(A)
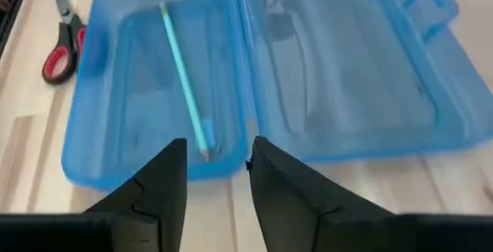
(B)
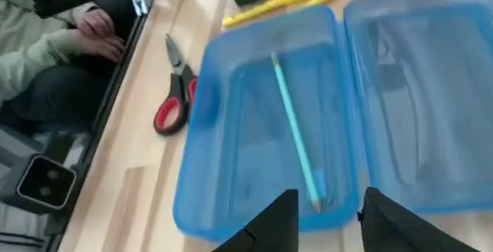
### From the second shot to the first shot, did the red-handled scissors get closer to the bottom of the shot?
no

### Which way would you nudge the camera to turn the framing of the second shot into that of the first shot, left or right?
right

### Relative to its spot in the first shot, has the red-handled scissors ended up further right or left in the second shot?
right

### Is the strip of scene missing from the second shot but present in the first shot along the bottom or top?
bottom

